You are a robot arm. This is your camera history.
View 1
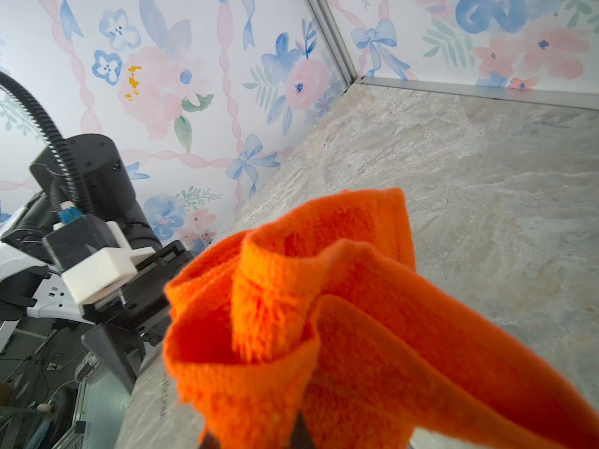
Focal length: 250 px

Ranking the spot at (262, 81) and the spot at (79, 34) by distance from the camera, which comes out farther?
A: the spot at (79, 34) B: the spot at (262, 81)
B: the spot at (262, 81)
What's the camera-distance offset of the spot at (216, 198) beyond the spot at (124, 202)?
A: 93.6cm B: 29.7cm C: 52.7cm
C: 52.7cm
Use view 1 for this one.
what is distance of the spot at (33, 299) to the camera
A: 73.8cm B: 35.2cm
B: 35.2cm
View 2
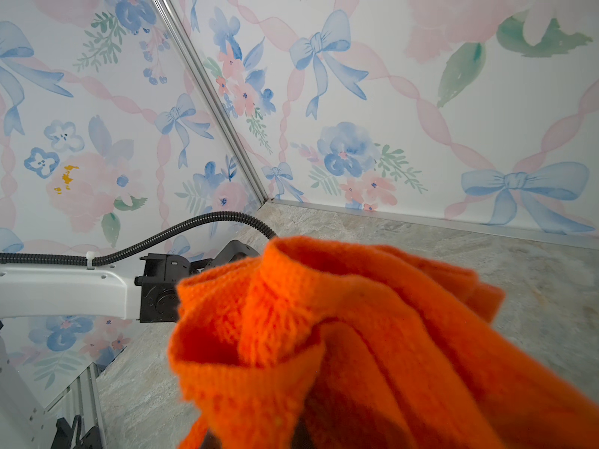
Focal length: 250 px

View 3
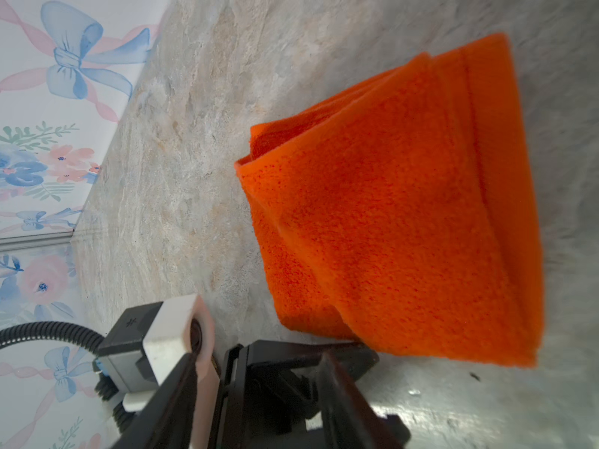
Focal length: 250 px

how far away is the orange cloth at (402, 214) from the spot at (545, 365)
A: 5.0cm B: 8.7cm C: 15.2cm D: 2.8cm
B: 8.7cm
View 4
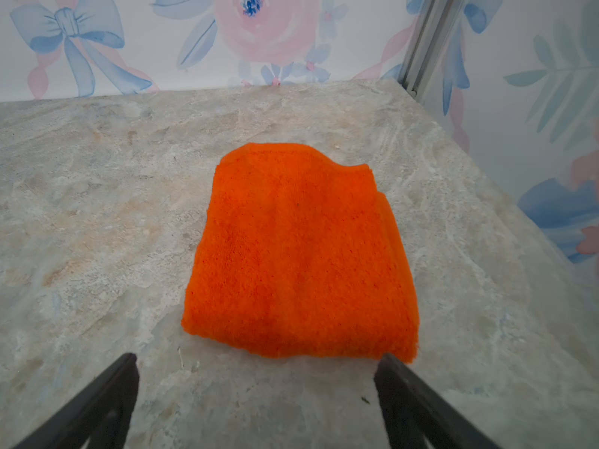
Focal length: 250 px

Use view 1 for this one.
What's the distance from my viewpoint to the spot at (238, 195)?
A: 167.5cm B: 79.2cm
B: 79.2cm
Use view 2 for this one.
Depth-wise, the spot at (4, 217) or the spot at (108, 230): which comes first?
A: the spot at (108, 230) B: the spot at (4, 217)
B: the spot at (4, 217)
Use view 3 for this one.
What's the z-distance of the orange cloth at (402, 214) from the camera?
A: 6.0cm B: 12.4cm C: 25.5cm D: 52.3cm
B: 12.4cm
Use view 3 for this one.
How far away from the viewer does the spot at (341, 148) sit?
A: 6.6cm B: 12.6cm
B: 12.6cm
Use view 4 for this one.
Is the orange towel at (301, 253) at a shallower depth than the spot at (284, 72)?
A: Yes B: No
A: Yes
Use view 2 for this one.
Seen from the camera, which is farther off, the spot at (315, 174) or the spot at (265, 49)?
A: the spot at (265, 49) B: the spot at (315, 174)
B: the spot at (315, 174)
